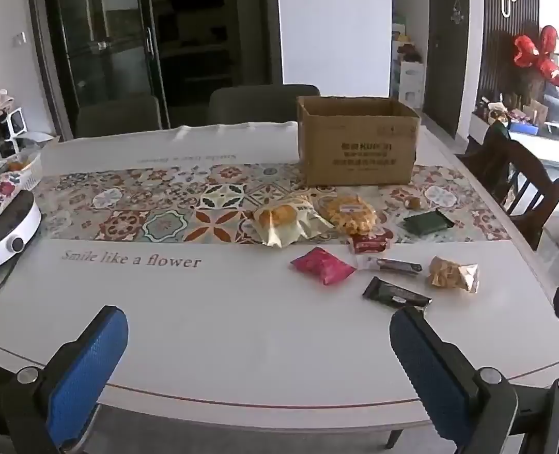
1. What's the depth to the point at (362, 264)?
45.0 centimeters
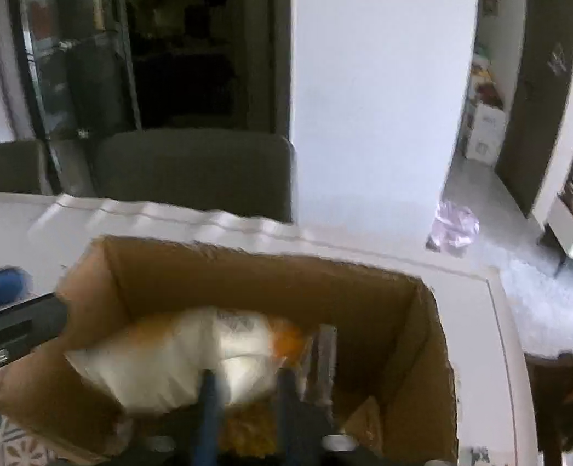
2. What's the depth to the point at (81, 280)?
19.9 centimeters
